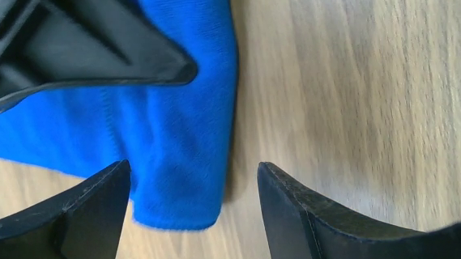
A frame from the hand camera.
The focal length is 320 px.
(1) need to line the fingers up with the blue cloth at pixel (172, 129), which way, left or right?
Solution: Left
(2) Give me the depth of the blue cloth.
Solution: 186 mm
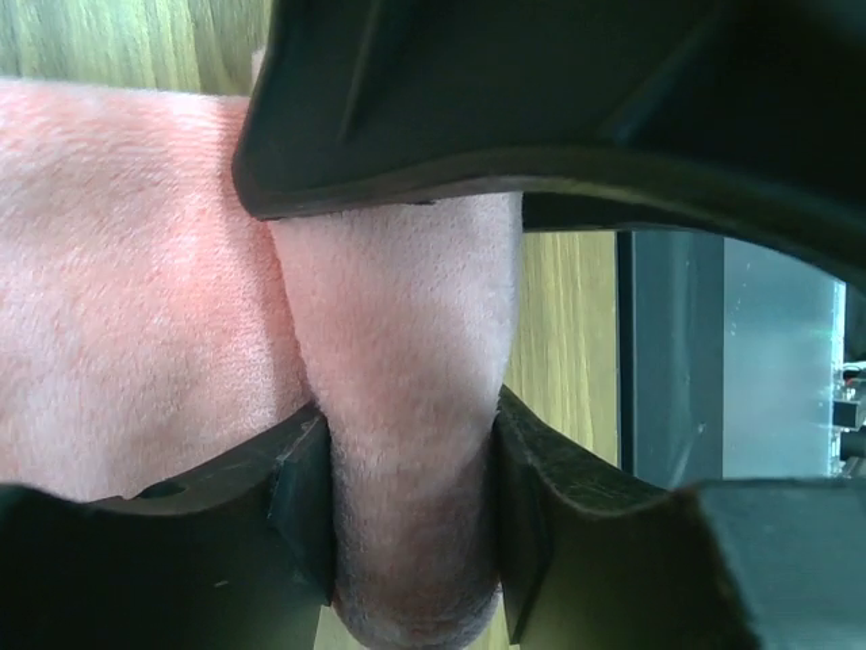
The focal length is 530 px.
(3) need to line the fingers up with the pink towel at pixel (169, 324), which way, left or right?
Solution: Left
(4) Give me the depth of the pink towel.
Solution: 119 mm
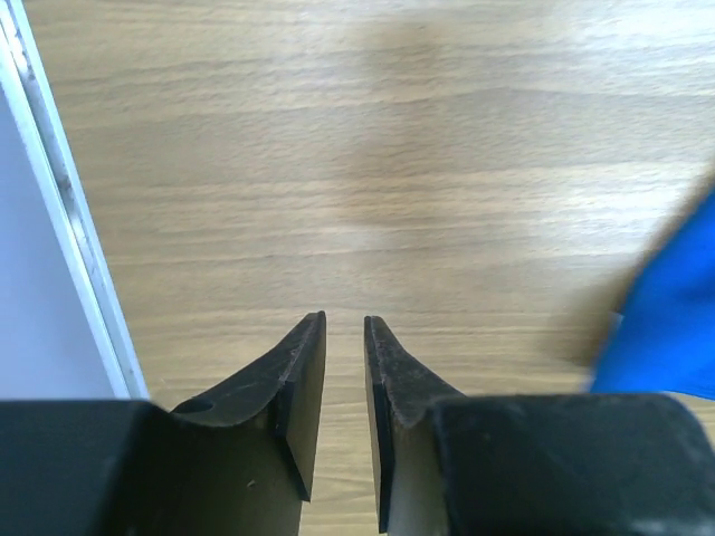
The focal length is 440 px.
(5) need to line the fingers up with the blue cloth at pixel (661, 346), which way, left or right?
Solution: Right
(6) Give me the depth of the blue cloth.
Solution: 216 mm
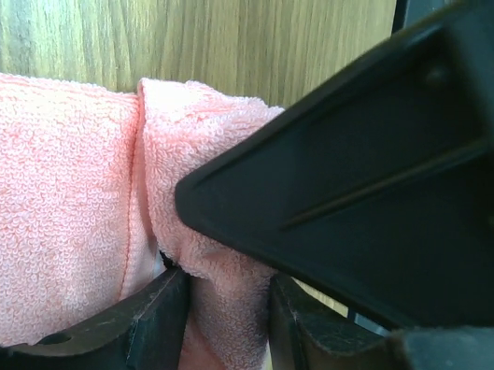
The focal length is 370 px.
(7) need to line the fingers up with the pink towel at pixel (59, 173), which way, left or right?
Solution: Left
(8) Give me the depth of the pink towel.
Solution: 108 mm
